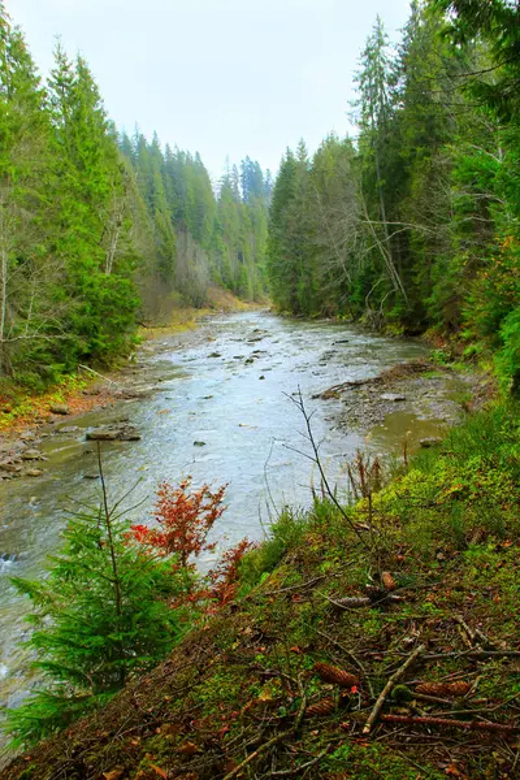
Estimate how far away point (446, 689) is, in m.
1.780
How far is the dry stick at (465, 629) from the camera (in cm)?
211.9
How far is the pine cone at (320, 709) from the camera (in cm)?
179.0
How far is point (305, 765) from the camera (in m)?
1.529
